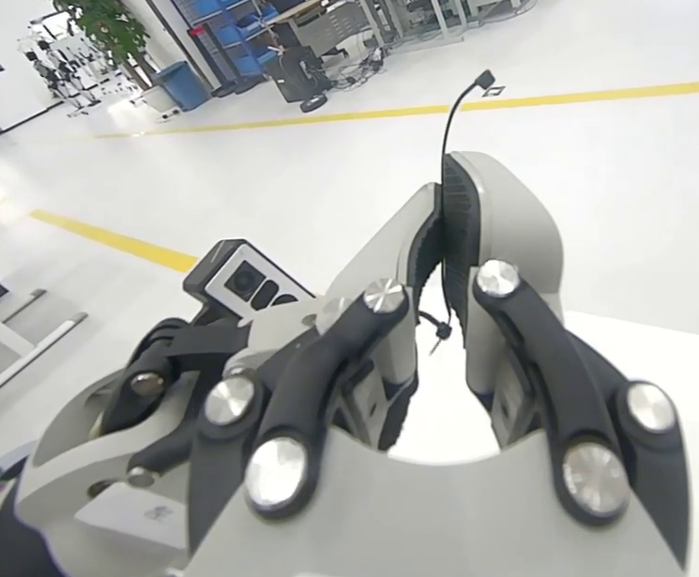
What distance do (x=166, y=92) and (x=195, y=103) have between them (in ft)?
1.279

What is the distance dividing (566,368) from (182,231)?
10.154 ft

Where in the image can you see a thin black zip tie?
(485, 80)

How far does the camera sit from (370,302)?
94 mm

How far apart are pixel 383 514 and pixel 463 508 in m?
0.011

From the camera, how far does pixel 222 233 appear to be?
266.2 centimetres

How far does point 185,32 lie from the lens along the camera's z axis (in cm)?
500.6

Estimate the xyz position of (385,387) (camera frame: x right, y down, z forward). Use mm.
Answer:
(9, 20, 97)

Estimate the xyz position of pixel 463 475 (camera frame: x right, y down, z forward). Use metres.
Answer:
(0.017, 0.026, 0.068)

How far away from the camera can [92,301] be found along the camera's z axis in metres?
2.777

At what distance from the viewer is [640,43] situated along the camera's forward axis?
1.827 metres

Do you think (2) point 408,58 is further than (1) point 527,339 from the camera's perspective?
Yes

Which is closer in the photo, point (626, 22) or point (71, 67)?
point (626, 22)

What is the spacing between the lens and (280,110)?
155.83 inches

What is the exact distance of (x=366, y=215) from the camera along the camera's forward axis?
2.050 m

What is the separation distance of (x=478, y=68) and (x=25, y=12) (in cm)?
686.4

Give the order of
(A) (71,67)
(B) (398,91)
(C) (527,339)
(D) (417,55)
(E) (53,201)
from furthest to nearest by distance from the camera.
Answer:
(A) (71,67), (E) (53,201), (D) (417,55), (B) (398,91), (C) (527,339)

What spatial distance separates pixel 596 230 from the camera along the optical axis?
1.296 meters
